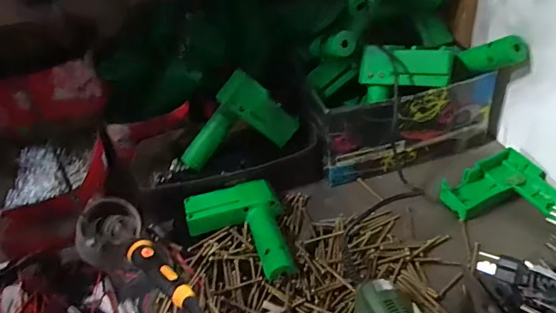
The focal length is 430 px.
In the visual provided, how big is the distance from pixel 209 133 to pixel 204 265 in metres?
0.187

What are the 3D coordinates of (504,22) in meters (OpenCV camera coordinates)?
(0.285, -0.169, 0.540)

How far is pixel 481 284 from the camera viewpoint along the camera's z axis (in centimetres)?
43.0

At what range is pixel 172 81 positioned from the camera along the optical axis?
606mm

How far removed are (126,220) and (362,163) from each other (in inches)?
11.89

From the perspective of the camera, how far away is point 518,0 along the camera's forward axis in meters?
0.510

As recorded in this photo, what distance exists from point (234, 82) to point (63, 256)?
297 millimetres

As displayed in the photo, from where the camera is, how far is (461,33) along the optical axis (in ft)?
2.007

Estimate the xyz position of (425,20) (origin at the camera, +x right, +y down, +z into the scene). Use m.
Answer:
(0.208, -0.193, 0.607)

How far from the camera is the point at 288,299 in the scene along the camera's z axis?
17.90 inches

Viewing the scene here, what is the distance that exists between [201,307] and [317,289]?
12.3cm

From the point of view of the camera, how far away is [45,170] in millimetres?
620

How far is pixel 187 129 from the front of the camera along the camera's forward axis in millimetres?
645

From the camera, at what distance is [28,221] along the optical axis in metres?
0.494

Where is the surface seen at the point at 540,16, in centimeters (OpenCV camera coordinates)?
(29.6, -15.8, 48.4)

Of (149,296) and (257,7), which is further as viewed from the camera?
(257,7)

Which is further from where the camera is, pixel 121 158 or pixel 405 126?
pixel 121 158

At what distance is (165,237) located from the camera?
554 mm

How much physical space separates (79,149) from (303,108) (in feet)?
1.126

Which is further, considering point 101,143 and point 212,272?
point 101,143

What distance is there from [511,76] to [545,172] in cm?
12.8

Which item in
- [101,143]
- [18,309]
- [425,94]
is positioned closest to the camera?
[18,309]

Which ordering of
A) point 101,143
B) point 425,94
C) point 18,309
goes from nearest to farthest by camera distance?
point 18,309, point 425,94, point 101,143
